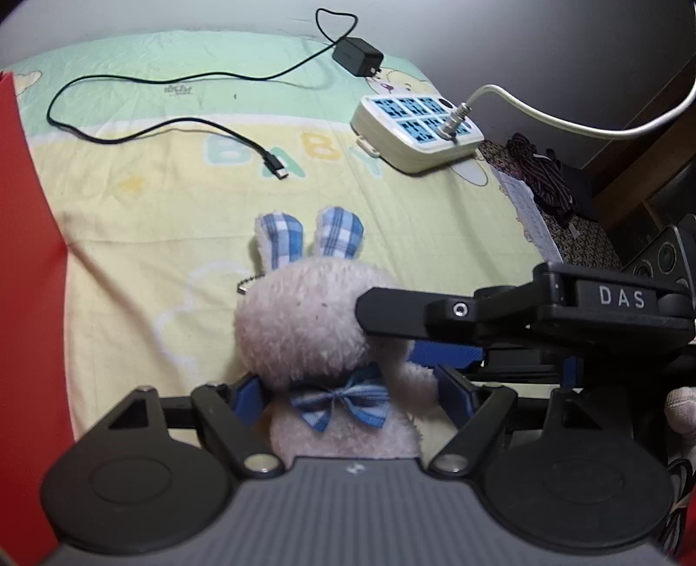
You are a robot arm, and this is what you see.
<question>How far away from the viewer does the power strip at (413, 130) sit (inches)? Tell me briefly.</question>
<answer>Depth: 11.4 inches.</answer>
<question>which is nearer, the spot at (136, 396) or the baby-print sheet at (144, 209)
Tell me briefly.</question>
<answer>The spot at (136, 396) sits closer.</answer>
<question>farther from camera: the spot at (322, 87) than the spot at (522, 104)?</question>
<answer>yes</answer>
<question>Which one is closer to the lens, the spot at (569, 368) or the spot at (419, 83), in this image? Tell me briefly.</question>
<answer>The spot at (569, 368) is nearer.</answer>
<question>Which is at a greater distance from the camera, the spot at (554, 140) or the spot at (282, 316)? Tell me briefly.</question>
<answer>The spot at (554, 140) is the more distant one.</answer>
